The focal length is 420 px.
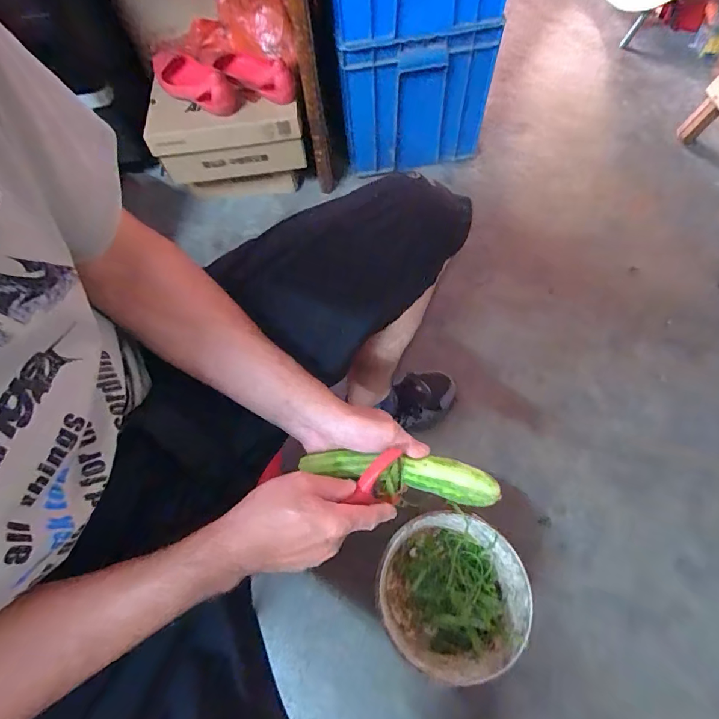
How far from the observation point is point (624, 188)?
3.851 feet

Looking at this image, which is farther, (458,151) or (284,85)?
(458,151)

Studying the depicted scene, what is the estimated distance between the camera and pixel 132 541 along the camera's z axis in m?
0.369

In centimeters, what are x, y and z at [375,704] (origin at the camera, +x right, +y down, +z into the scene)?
(2.5, 53.3, 64.4)

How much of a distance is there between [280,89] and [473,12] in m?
0.428

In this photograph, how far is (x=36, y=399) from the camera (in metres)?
0.262

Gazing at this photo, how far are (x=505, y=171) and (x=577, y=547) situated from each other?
0.962 m

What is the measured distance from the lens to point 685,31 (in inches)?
54.67

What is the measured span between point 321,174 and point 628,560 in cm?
105.8

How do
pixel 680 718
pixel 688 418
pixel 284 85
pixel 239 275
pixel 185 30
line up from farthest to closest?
1. pixel 185 30
2. pixel 284 85
3. pixel 688 418
4. pixel 680 718
5. pixel 239 275

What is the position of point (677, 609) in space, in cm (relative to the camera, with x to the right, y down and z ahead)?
(52.5, 41.3, 68.6)

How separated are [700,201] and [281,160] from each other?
107.9cm

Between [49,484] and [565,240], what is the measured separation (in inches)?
45.57

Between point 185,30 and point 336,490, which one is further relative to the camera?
point 185,30

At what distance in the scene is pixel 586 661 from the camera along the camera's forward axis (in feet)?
2.197

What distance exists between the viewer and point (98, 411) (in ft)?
1.055

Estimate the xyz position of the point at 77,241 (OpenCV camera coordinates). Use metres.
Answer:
(-0.194, -0.081, 0.291)

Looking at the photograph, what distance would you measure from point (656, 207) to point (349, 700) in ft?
4.346

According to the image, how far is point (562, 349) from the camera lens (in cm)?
91.1

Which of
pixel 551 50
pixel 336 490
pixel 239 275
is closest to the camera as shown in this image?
pixel 336 490

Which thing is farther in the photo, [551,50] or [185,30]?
[551,50]

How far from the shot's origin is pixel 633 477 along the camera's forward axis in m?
0.785

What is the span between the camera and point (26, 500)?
24.3cm
